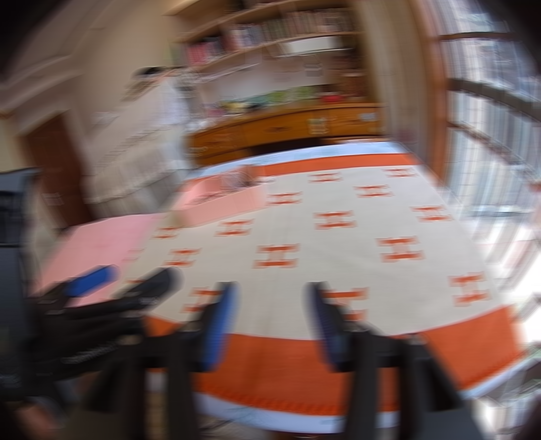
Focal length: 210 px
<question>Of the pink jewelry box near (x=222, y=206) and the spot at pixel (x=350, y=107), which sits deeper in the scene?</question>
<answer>the spot at pixel (x=350, y=107)</answer>
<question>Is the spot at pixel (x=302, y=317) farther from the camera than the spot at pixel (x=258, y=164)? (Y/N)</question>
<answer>N</answer>
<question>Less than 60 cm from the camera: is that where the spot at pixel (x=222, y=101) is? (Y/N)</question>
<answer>N</answer>
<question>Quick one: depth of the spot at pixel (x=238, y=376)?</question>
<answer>17.2 cm</answer>
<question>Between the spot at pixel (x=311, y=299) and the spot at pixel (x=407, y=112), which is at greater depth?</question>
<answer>the spot at pixel (x=407, y=112)</answer>
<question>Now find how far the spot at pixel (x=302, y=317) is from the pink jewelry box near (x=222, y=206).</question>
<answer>26.0 cm</answer>
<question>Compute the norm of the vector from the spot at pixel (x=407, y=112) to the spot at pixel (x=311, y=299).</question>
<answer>111.6 cm</answer>
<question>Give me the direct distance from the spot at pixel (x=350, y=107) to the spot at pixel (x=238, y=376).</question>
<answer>113.6 cm</answer>
